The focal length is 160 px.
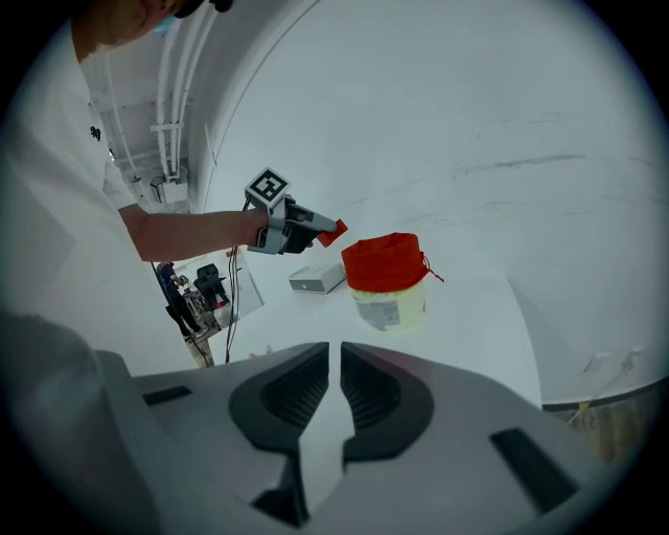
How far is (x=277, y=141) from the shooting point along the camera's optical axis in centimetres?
65.7

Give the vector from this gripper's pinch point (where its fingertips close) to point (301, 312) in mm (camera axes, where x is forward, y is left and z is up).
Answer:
(433, 111, -108)

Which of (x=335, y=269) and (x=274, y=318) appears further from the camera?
(x=335, y=269)

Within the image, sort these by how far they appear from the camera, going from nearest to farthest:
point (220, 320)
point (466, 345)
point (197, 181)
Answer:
point (466, 345) < point (220, 320) < point (197, 181)

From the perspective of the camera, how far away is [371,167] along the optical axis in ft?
1.512

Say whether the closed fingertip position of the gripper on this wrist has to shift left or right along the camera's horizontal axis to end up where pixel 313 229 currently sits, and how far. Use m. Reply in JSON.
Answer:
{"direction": "left", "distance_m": 0.039}

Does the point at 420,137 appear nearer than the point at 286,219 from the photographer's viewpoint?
No

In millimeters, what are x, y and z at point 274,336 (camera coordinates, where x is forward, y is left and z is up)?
(440, 184, -212)

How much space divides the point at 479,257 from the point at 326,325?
19.09 inches

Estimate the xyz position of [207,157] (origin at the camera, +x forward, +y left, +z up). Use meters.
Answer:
(1.407, 1.590, 1.376)

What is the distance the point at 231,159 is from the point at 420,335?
5.369 ft

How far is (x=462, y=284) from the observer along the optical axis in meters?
0.379

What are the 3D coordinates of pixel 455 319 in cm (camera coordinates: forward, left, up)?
(28.3, -25.8, -11.2)

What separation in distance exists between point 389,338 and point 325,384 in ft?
0.835

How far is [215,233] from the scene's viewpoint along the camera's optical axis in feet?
0.748

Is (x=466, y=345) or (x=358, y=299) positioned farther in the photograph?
(x=358, y=299)

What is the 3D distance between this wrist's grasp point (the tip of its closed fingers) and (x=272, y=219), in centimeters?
23.9

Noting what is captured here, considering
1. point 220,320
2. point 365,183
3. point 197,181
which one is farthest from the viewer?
point 197,181

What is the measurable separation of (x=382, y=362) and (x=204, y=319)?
3790 mm

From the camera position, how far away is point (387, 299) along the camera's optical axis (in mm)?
300

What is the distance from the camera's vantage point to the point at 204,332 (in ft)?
7.458

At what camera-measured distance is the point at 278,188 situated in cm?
26.5

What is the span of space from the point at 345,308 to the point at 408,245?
28.8cm

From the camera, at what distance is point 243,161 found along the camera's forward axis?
91.8 centimetres

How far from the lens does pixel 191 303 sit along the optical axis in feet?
8.120

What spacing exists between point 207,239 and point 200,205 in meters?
3.473

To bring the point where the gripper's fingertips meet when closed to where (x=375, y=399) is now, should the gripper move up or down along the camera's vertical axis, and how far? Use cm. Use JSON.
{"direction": "down", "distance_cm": 1.7}
